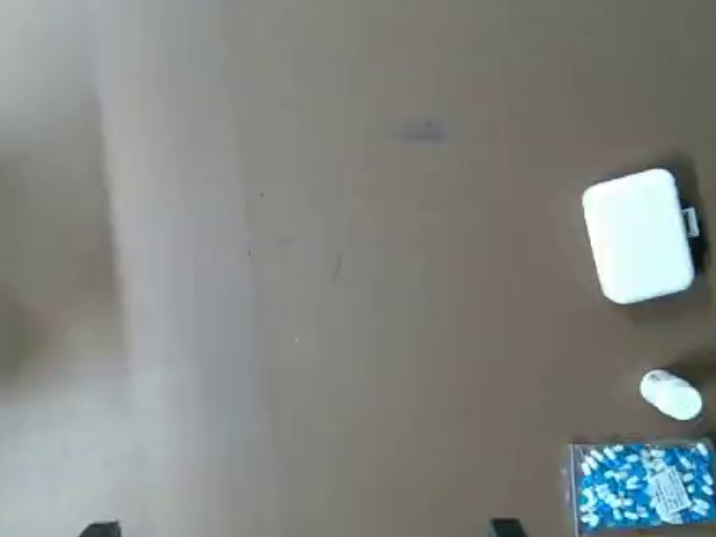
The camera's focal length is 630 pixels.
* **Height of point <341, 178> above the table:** 0.0 inches
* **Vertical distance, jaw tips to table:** 17.6 inches
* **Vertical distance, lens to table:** 23.4 inches
